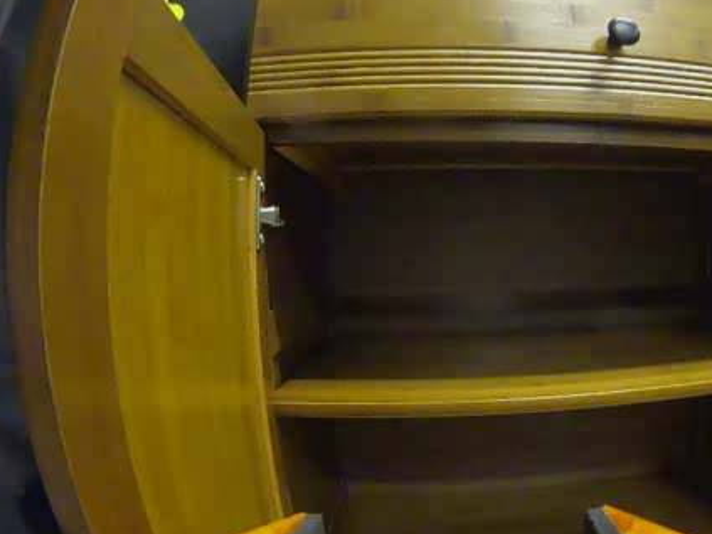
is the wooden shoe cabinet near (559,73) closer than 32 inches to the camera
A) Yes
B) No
A
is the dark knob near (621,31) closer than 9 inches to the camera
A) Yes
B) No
B
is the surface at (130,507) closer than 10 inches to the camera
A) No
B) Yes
B
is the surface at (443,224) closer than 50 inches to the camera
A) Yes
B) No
A
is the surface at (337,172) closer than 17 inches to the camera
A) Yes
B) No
B
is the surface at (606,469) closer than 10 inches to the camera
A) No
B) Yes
A
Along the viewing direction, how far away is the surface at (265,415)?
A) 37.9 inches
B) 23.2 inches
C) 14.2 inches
C
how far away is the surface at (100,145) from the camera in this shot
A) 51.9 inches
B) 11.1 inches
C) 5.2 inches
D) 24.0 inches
C
